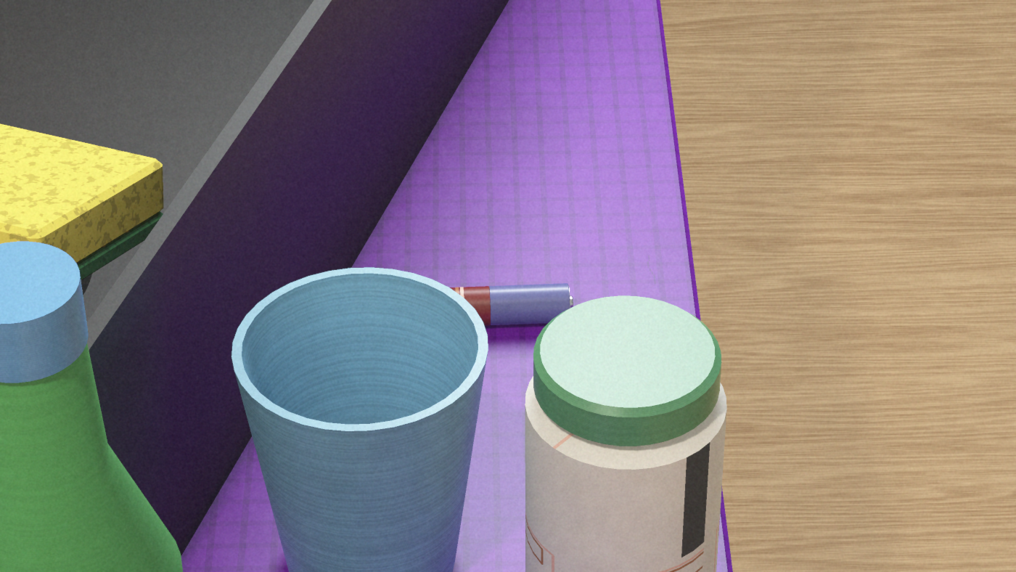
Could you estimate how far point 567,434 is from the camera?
2.424 ft

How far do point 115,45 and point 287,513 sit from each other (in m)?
0.344

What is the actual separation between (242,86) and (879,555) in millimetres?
1109

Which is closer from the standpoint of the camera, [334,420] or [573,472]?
[573,472]

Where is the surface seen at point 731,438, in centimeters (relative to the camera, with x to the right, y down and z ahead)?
(19.0, 13.0, 213.4)

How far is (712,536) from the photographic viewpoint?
77.2 cm

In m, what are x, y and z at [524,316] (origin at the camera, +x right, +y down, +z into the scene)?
(0.006, 0.011, 0.909)

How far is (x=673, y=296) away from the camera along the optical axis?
0.930 metres

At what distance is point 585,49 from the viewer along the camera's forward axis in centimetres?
106.1

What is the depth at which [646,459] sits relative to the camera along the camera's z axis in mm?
733

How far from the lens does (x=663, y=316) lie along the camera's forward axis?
0.756 m

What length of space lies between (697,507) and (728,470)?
53.49 inches

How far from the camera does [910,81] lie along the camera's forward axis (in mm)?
2560

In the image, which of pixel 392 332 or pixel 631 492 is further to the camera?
pixel 392 332

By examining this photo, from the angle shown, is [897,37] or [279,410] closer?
[279,410]

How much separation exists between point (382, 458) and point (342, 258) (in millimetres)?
196

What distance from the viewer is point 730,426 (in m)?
2.146

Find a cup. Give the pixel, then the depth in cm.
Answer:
(363, 376), 81.5 cm
